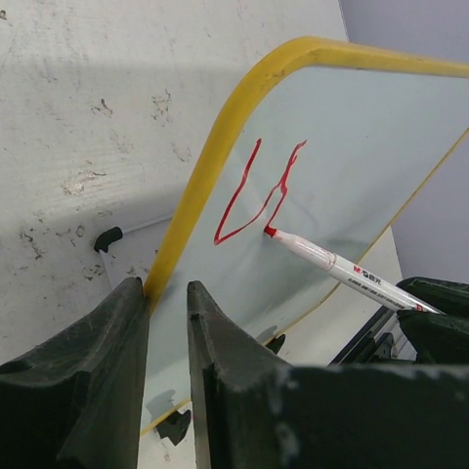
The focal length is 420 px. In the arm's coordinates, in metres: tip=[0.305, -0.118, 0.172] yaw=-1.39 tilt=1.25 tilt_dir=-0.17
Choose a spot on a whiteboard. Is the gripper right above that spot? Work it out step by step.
Whiteboard: pixel (350, 131)
Going straight down, the gripper lands at: (164, 287)
Error right in the picture ≈ 0.062 m
Error up in the picture ≈ 0.067 m
Picture right, in the arm's axes = (cos(yaw), sin(yaw)) = (cos(-1.39), sin(-1.39)) = (0.180, -0.984)
Picture up, in the arm's axes = (-sin(yaw), cos(yaw)) = (0.984, 0.180)
Move = error right × picture right + error up × picture up = 0.062 × (0.180, -0.984) + 0.067 × (0.984, 0.180) = (0.077, -0.049) m
New position = tip + move = (0.305, -0.118) + (0.077, -0.049) = (0.382, -0.167) m
Distance to move = √(0.077² + (-0.049)²) = 0.091 m
Lined up (within 0.02 m)? 0.091 ≥ 0.02, so no
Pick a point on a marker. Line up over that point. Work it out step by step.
Marker: pixel (350, 274)
Going straight down, the gripper lands at: (164, 287)
Error right in the picture ≈ 0.087 m
Error up in the picture ≈ 0.010 m
Picture right, in the arm's axes = (cos(yaw), sin(yaw)) = (cos(-1.39), sin(-1.39)) = (0.180, -0.984)
Picture up, in the arm's axes = (-sin(yaw), cos(yaw)) = (0.984, 0.180)
Move = error right × picture right + error up × picture up = 0.087 × (0.180, -0.984) + 0.010 × (0.984, 0.180) = (0.025, -0.084) m
New position = tip + move = (0.305, -0.118) + (0.025, -0.084) = (0.330, -0.202) m
Distance to move = √(0.025² + (-0.084)²) = 0.088 m
Lined up before the move (within 0.02 m)? 0.088 ≥ 0.02, so no
